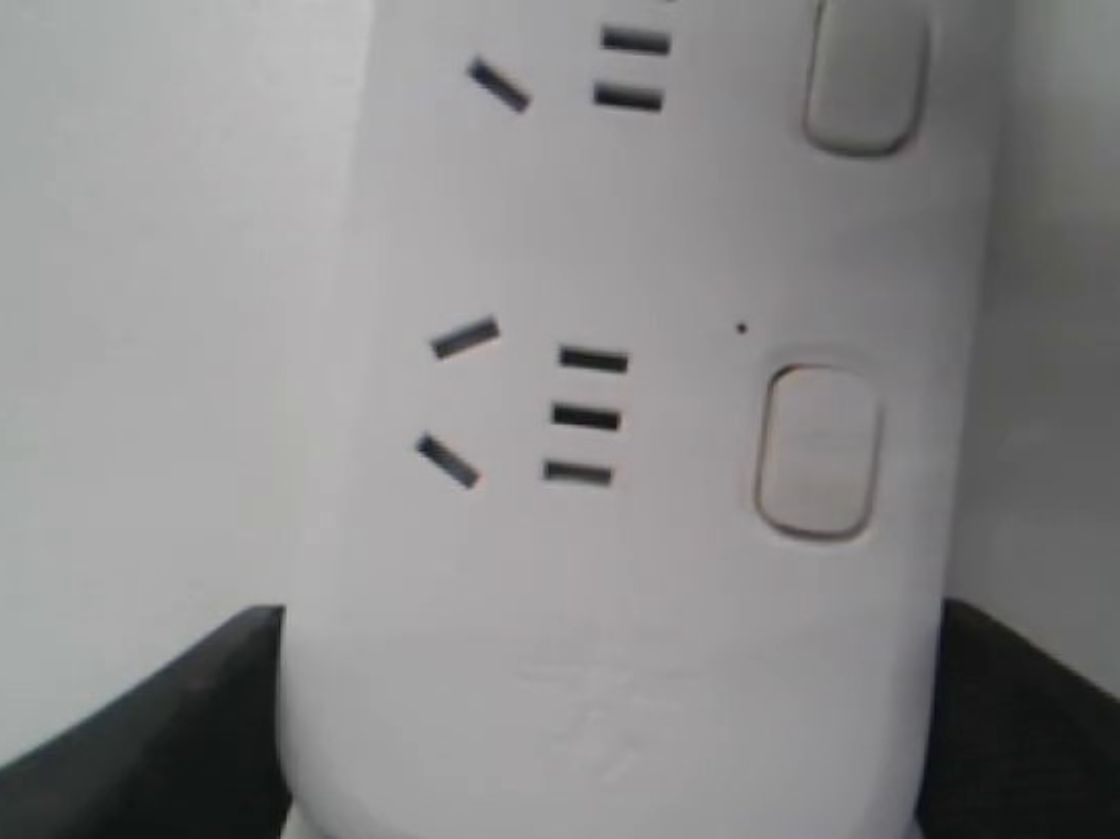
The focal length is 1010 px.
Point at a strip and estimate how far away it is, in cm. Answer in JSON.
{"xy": [621, 617], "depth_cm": 10.8}
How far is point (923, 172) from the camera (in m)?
0.11
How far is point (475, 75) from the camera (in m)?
0.12
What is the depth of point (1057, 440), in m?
0.14
